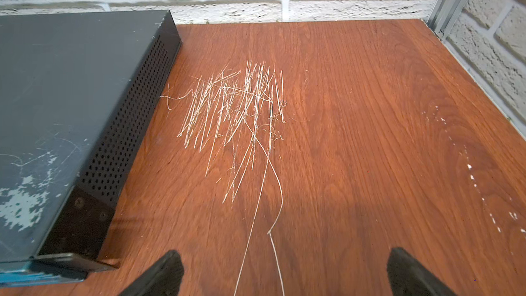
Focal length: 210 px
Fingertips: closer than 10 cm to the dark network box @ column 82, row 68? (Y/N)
N

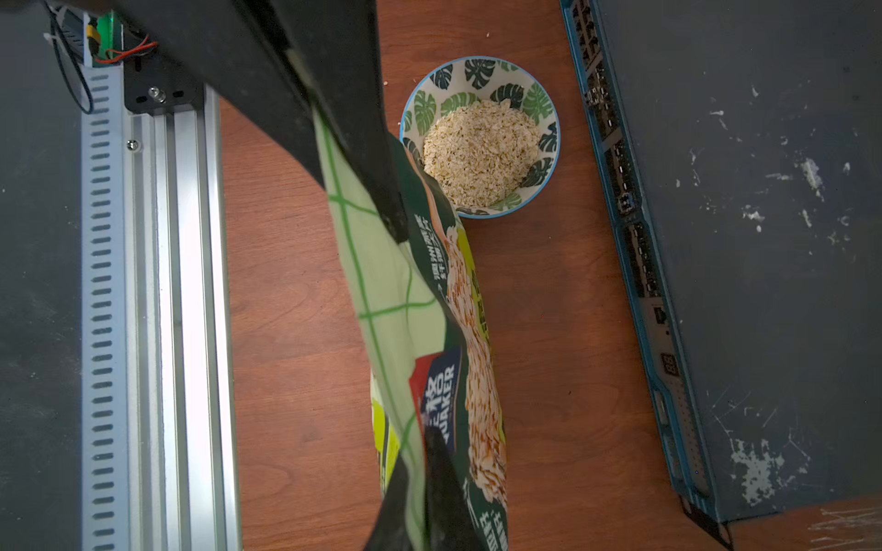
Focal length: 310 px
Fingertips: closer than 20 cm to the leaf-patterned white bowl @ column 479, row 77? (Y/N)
N

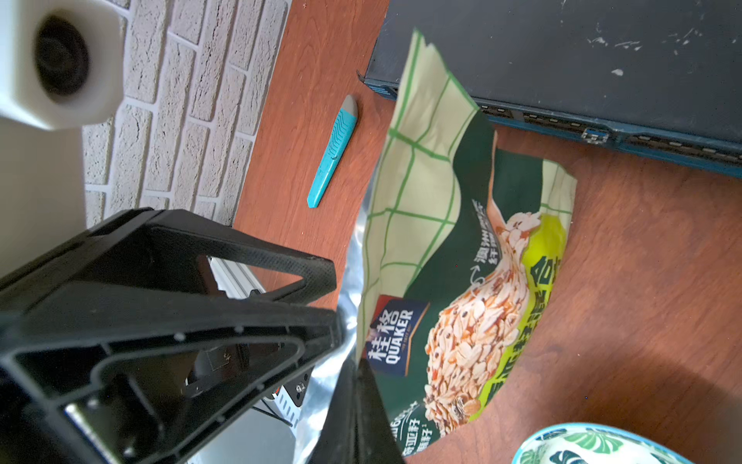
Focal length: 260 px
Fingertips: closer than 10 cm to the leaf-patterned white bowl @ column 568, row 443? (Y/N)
N

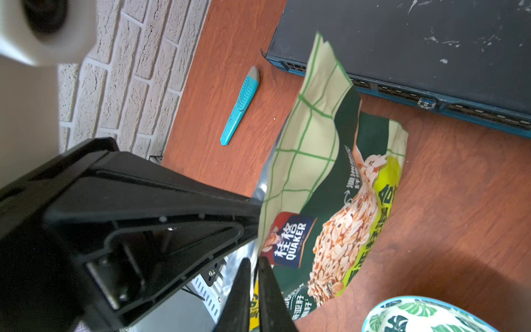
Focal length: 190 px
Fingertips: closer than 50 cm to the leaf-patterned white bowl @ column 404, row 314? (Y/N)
Y

